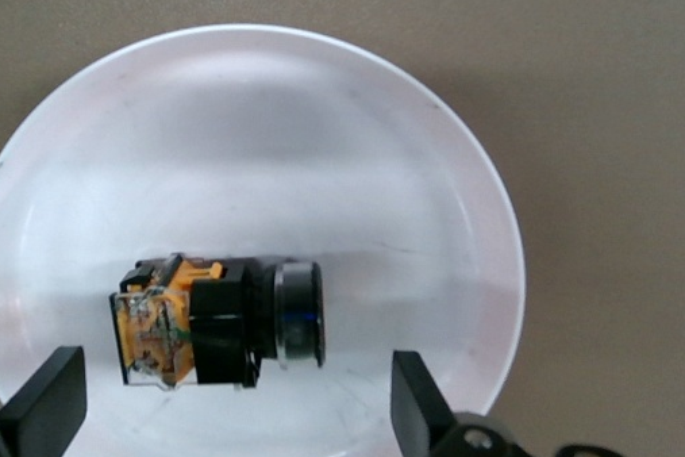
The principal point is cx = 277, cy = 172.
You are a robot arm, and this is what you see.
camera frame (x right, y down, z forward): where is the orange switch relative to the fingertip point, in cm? (-0.7, -1.4, -0.4)
